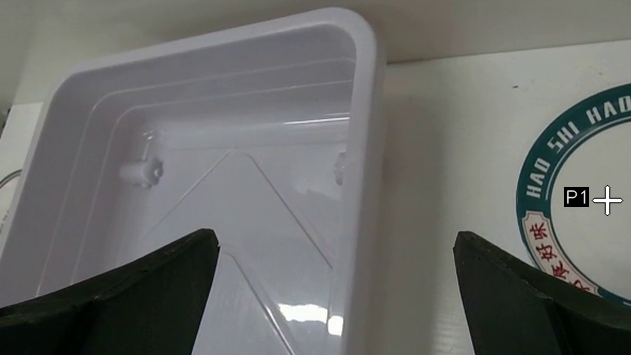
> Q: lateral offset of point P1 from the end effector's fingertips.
From here, 7.4 inches to the right.
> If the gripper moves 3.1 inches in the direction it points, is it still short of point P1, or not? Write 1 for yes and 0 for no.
1
